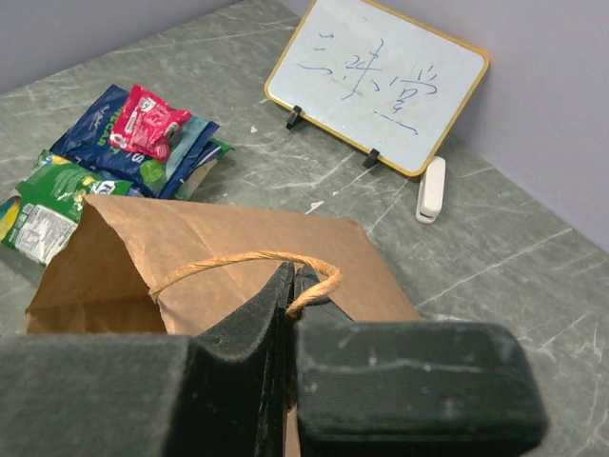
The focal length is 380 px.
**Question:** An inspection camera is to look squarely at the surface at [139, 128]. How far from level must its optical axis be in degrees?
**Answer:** about 47 degrees

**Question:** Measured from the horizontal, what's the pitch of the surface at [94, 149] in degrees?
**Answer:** about 11 degrees

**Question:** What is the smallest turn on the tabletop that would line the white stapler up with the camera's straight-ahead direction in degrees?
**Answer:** about 9 degrees

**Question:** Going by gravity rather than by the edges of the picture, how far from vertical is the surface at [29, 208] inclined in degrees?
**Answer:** about 75 degrees

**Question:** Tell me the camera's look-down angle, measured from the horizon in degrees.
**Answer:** about 61 degrees

